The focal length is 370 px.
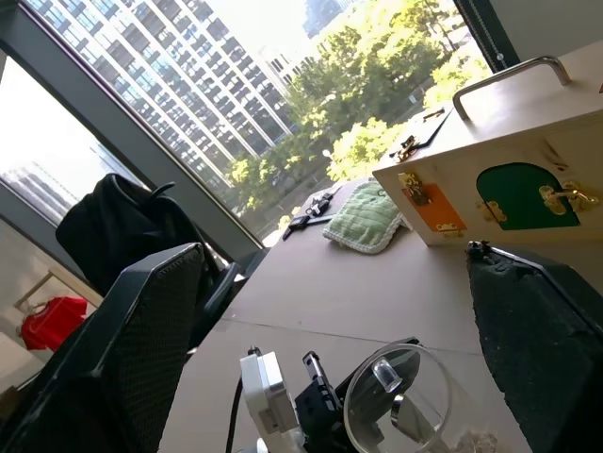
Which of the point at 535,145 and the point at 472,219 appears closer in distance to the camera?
the point at 535,145

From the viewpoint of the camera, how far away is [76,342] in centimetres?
6.1

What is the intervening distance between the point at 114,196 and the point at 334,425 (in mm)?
849

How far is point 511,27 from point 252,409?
2.060ft

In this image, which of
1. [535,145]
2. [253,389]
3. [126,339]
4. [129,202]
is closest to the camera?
[126,339]

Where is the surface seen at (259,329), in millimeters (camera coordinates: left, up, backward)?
(62, -162, -620)

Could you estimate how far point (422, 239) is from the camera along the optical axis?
1.511 feet

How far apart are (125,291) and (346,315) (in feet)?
1.438

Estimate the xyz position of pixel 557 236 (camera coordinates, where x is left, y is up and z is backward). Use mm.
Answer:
(-234, -4, -333)

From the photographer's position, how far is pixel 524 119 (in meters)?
0.295

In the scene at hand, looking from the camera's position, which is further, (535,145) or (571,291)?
(535,145)

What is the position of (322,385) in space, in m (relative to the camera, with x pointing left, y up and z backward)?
(-0.019, -0.111, -0.271)

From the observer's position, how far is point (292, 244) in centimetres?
77.4

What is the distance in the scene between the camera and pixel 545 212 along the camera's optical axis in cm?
32.3

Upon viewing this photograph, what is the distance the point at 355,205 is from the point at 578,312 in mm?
560

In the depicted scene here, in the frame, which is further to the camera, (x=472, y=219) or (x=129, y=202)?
(x=129, y=202)

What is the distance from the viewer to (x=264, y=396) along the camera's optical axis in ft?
0.742

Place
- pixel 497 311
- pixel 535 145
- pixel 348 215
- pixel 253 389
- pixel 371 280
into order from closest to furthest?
pixel 497 311 < pixel 253 389 < pixel 535 145 < pixel 371 280 < pixel 348 215

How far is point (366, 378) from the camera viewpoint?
0.246 meters

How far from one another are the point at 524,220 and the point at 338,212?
33.5cm

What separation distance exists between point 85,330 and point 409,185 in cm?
37.9

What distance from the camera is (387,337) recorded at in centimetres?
40.9

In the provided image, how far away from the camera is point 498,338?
0.273 feet
